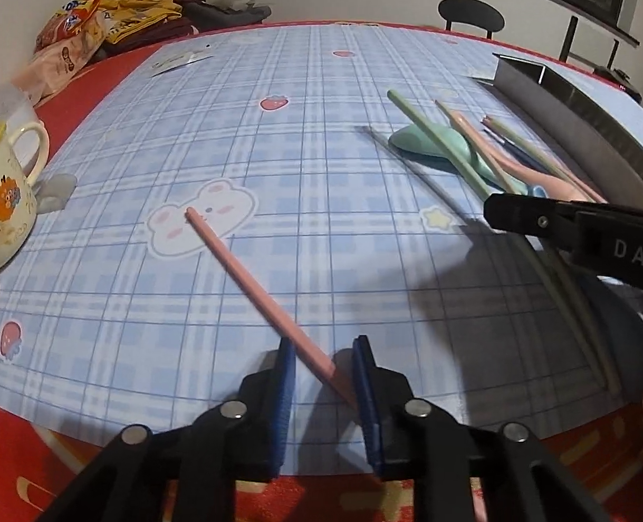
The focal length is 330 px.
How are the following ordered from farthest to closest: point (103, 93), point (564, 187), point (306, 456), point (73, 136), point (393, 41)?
point (393, 41), point (103, 93), point (73, 136), point (564, 187), point (306, 456)

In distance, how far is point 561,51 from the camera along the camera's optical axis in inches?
38.91

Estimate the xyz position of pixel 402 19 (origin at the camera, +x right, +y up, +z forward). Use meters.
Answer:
(0.320, 0.962, 1.002)

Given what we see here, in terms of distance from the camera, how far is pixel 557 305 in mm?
141

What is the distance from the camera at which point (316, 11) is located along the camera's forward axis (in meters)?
0.979

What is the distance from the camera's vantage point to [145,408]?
0.378 ft

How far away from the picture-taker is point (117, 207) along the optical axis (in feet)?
0.619

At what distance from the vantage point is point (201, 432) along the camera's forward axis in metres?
0.066

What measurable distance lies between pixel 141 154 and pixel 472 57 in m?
0.453

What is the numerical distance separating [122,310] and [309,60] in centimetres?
33.3

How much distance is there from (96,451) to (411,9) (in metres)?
1.456

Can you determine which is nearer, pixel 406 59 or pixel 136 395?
pixel 136 395

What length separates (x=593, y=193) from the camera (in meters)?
0.173

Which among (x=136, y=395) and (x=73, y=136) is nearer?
(x=136, y=395)

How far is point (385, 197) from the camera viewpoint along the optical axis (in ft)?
0.610

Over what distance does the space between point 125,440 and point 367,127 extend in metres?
0.241

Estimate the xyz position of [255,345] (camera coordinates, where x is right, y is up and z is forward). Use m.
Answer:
(-0.028, -0.036, 0.134)

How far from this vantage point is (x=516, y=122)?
10.05 inches

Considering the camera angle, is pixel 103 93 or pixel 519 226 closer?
pixel 519 226

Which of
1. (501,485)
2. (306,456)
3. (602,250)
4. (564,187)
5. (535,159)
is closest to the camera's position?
(501,485)

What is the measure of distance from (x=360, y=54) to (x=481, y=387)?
1.275 feet

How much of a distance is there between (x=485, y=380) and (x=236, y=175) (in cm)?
18.3

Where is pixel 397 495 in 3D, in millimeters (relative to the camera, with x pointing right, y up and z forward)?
(29, -88, 96)
